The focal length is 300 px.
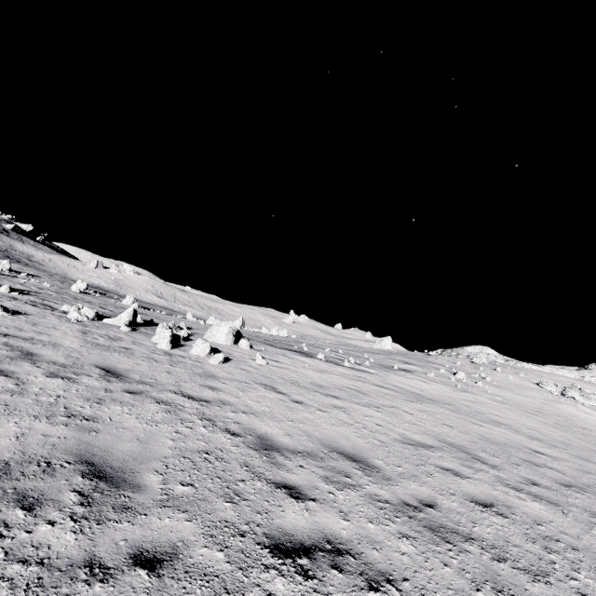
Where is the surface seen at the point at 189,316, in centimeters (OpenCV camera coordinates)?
(-1320, 221, 3625)

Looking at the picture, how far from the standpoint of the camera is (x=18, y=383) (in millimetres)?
5266

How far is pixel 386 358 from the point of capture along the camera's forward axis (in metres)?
23.2

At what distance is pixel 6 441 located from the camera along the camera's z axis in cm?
366

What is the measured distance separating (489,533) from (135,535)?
4.83 metres

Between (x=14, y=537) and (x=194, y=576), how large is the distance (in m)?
1.53

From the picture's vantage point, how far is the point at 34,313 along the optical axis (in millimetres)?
11797

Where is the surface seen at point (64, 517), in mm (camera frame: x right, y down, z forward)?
(-2199, 2067, 2809)

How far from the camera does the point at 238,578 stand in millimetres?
2648

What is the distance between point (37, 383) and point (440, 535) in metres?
7.05

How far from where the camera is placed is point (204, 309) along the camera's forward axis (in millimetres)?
74500

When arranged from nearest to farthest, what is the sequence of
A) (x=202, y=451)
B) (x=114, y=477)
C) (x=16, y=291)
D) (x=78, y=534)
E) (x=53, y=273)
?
(x=78, y=534) → (x=114, y=477) → (x=202, y=451) → (x=16, y=291) → (x=53, y=273)

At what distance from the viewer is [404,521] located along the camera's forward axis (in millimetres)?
4156

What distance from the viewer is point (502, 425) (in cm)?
1228

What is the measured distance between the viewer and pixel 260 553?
2.98m

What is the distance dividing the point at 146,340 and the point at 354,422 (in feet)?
27.2

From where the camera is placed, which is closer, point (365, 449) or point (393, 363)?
point (365, 449)

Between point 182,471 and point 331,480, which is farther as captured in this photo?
point 331,480

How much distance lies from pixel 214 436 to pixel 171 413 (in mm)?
1045

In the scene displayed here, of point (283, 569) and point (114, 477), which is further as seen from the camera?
point (114, 477)

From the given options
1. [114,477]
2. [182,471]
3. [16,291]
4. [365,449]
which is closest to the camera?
[114,477]

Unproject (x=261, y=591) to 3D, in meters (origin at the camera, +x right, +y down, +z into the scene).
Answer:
(-0.32, 2.55, 2.58)

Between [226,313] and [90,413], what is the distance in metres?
75.9
